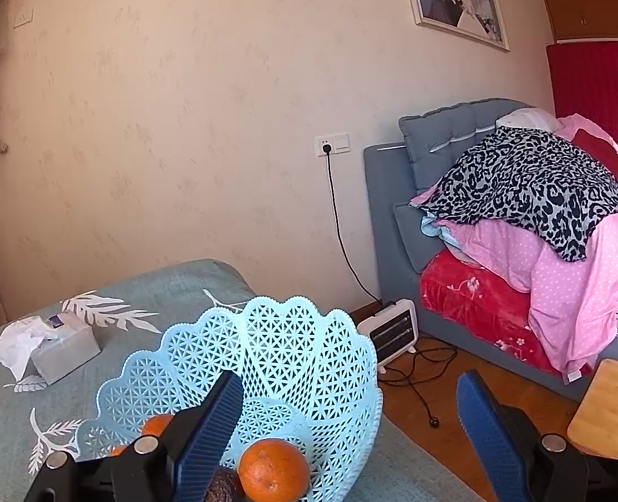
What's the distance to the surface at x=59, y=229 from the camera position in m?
1.03
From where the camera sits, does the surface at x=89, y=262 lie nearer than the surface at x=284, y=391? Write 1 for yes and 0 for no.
0
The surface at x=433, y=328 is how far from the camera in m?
1.44
